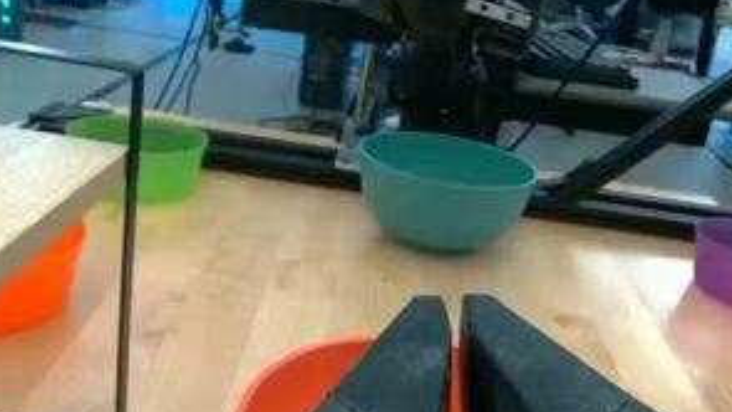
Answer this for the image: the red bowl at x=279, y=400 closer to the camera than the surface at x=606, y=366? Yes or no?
Yes.
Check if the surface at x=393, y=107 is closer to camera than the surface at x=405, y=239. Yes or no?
No.
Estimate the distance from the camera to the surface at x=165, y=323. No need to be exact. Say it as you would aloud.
Forty-eight centimetres.
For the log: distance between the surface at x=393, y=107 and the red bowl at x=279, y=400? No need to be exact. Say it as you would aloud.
Forty-nine centimetres.
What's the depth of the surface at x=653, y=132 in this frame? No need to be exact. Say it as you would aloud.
Seventy-six centimetres.
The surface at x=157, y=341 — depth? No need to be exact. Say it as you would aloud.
Forty-six centimetres.
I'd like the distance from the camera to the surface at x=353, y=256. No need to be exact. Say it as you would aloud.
Sixty-two centimetres.
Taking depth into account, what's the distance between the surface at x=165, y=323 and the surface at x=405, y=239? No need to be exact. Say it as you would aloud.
Twenty-two centimetres.
